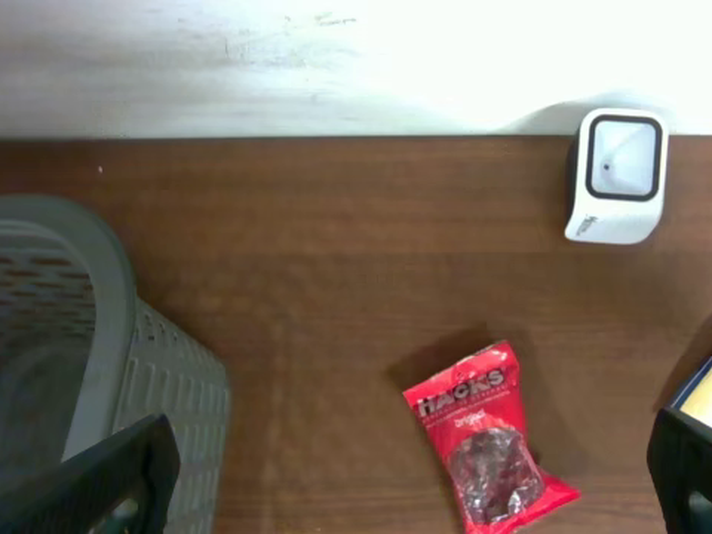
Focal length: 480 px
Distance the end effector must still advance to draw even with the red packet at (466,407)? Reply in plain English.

The remaining forward travel before the fingers are even with the red packet at (466,407) is 28.5 cm.

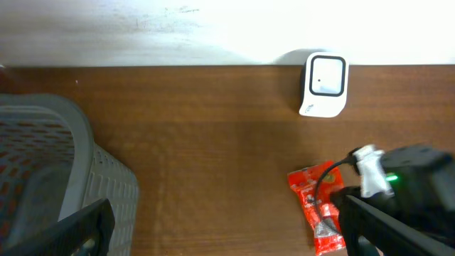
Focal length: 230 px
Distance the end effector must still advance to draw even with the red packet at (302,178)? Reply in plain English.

The remaining forward travel before the fingers are even with the red packet at (302,178) is 30.9 cm.

